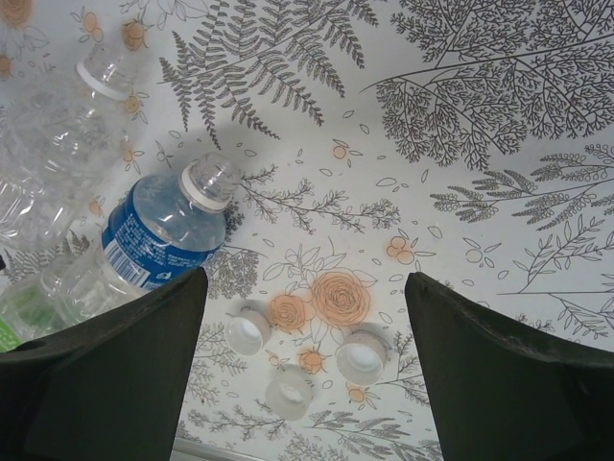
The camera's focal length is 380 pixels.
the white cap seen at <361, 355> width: 0.029m
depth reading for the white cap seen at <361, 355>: 0.236m
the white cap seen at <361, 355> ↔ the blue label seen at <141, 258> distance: 0.144m
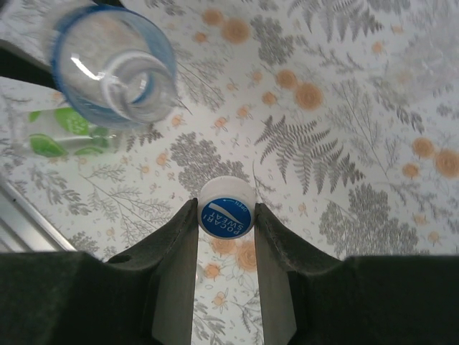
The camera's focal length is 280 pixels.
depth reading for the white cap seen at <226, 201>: 0.131m
